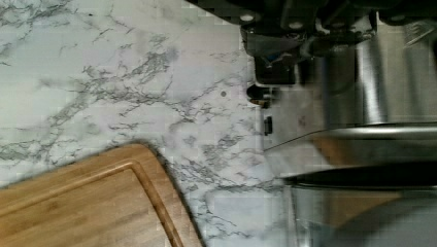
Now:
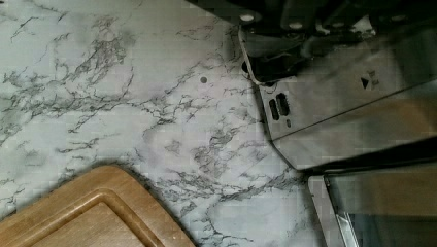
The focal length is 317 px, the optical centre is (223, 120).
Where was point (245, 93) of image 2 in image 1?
[254, 109]
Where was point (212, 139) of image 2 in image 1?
[221, 141]
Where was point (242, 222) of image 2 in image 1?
[230, 209]
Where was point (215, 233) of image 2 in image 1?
[208, 212]
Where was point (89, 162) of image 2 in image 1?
[128, 139]
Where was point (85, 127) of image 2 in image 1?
[130, 113]
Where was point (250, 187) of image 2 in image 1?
[243, 184]
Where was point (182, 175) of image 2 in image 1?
[192, 163]
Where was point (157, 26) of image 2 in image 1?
[197, 47]
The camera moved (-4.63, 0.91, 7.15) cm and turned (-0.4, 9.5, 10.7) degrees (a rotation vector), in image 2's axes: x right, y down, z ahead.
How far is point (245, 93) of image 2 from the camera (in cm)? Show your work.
In image 1: (254, 109)
Lens distortion: small
With the camera's turn undone = (254, 109) rotated by (0.4, -9.5, -10.7) degrees = (199, 106)
Parallax in x = 199 − 245 = -46 px
Pixels from centre = 199 − 223 = -24 px
Depth = (focal length × move right − pixels from centre × move ahead) ÷ parallax = (317 × (-4.63) − (-24) × 7.15) ÷ (-46) = (-1467.71 − (-171.6)) ÷ (-46) = -1296.11 ÷ (-46) = 28.2 cm
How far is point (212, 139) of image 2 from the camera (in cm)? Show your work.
In image 1: (221, 141)
Lens distortion: small
With the camera's turn undone = (221, 141) rotated by (0.4, -9.5, -10.7) degrees = (172, 144)
Parallax in x = 172 − 212 = -40 px
Pixels from centre = 172 − 223 = -51 px
Depth = (focal length × move right − pixels from centre × move ahead) ÷ parallax = (317 × (-4.63) − (-51) × 7.15) ÷ (-40) = (-1467.71 − (-364.65)) ÷ (-40) = -1103.06 ÷ (-40) = 27.6 cm
